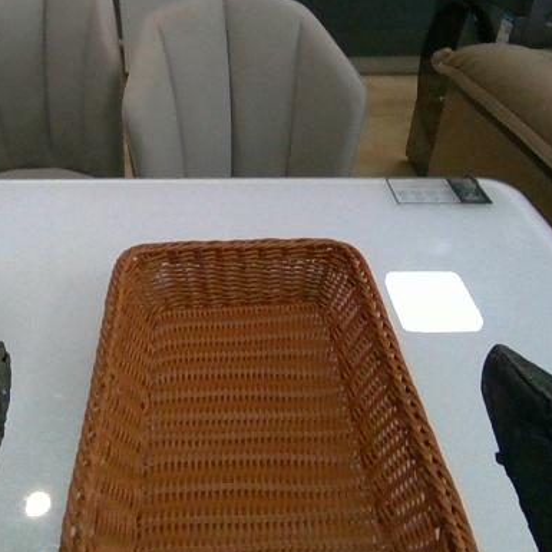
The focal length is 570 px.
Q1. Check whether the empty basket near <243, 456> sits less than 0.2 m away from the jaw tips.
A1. No

